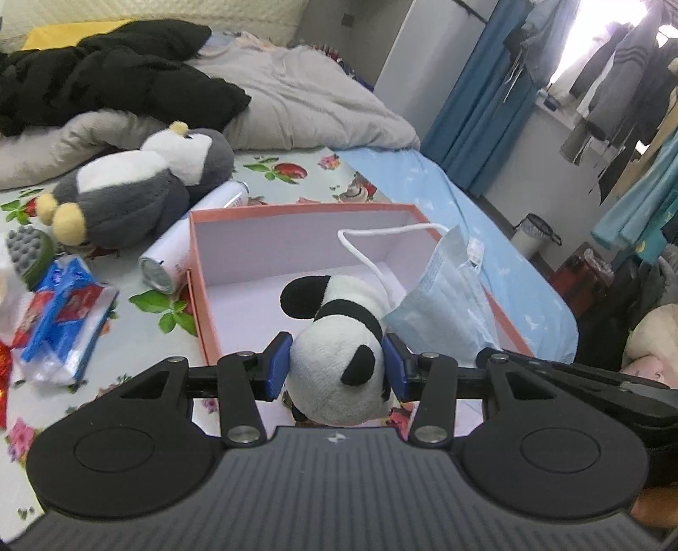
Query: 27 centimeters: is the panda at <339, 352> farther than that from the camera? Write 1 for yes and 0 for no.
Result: 0
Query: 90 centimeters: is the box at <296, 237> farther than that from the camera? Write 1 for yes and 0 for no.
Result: 0
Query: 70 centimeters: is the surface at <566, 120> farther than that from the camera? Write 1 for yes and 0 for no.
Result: 1
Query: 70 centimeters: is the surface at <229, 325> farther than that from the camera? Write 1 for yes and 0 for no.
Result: 0
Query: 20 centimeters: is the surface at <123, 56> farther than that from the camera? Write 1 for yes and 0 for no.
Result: 1
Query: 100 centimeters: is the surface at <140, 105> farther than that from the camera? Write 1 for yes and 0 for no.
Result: 0
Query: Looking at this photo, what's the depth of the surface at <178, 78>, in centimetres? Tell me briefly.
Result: Looks like 43.5 centimeters.
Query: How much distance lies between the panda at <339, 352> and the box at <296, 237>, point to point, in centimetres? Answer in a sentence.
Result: They're about 28.1 centimeters apart.
